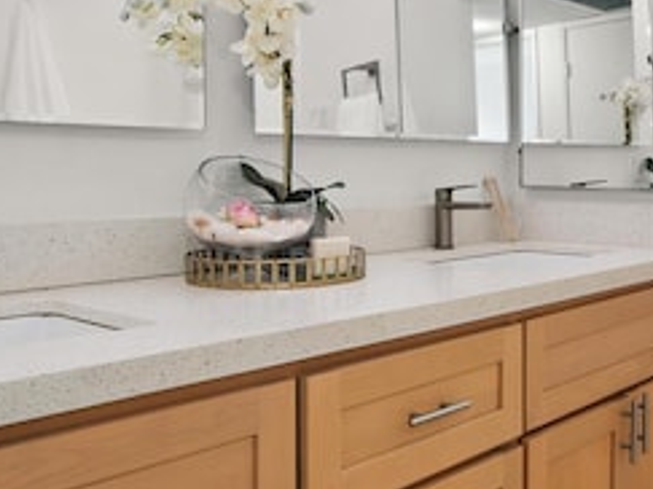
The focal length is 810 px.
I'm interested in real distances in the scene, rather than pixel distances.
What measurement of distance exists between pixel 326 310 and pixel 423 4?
1140mm

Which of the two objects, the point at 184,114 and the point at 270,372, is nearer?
the point at 270,372

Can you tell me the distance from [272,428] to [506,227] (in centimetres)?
127

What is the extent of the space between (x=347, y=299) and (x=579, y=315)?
47 cm

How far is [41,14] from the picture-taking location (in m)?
1.43

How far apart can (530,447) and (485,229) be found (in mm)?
893

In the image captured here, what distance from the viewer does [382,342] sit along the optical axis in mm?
1098

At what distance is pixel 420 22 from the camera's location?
1.98 m

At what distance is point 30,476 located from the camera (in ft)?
2.68

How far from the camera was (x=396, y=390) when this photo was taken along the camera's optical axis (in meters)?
1.11

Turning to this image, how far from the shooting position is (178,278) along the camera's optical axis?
1.54 m

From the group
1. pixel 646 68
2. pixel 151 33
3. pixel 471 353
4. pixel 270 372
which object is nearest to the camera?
pixel 270 372

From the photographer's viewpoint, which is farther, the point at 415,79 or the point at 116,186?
the point at 415,79

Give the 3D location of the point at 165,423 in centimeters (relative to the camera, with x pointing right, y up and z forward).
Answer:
(-16, -18, 90)

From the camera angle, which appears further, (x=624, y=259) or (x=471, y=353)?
(x=624, y=259)

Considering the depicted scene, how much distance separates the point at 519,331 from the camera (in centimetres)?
129

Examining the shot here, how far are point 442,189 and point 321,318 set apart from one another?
992 mm

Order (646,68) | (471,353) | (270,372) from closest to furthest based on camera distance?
1. (270,372)
2. (471,353)
3. (646,68)

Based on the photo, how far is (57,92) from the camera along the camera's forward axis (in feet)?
4.72

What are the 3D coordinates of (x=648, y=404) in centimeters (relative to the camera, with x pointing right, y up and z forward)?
(67, -33, 159)

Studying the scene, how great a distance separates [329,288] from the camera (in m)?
1.34

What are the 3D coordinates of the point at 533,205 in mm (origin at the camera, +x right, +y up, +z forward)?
(564, 105, 2129)

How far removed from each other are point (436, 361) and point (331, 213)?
59cm
